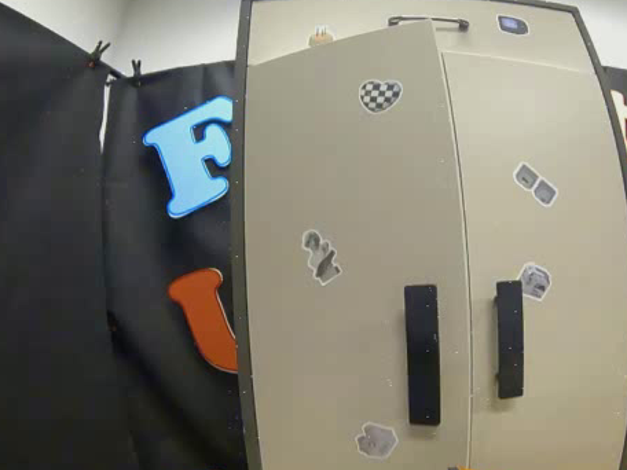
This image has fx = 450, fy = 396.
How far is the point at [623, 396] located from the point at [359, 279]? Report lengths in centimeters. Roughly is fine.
It's about 38 cm.
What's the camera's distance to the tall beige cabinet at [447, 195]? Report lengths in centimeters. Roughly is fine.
It's roughly 41 cm from the lens.
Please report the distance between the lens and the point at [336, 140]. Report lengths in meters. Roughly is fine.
The point at [336, 140] sits about 0.46 m away.
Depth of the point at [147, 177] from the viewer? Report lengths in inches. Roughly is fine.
45 in or so.
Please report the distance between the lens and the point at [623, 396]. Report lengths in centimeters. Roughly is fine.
Roughly 42 cm.
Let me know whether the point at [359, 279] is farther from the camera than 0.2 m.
yes
